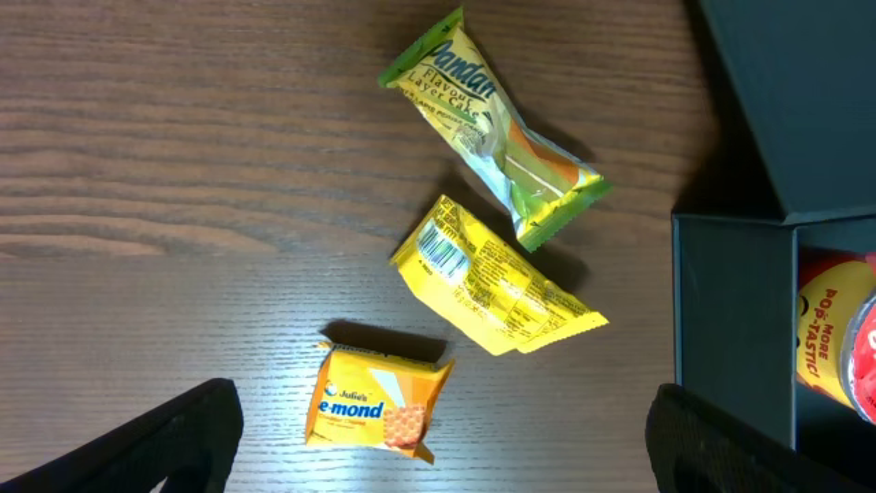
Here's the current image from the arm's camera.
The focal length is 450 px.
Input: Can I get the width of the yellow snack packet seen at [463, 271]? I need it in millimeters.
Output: 49 millimetres
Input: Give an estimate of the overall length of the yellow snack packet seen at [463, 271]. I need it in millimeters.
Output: 96 millimetres
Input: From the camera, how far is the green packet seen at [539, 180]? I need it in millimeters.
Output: 216 millimetres
